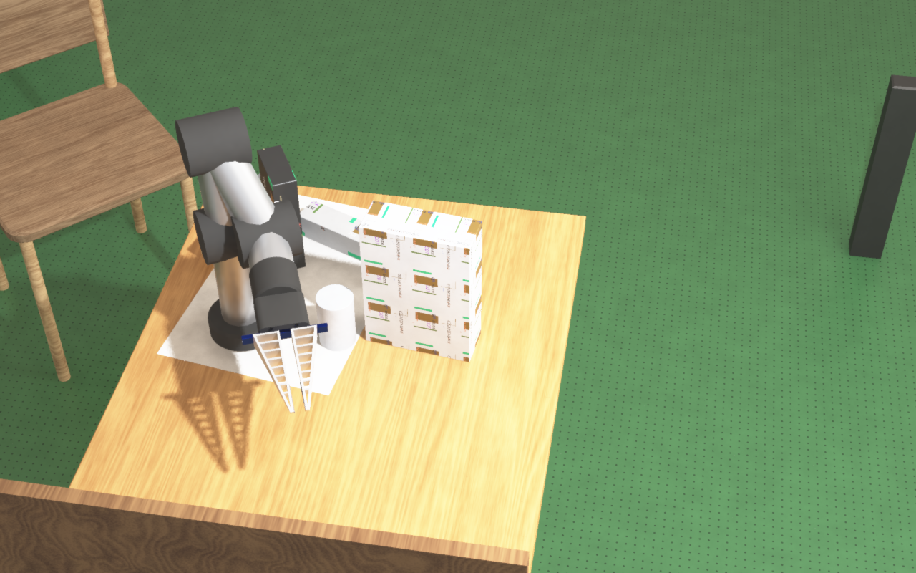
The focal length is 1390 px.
How far away does the box near (421, 279) sit from the point where this was shot? around 1.99 m
Which lies at a shorter distance from the camera: the surface at (104, 419) or the surface at (363, 206)? the surface at (104, 419)
does the camera sit more than 3.8 m from the cylinder near (336, 316)
Answer yes or no. no
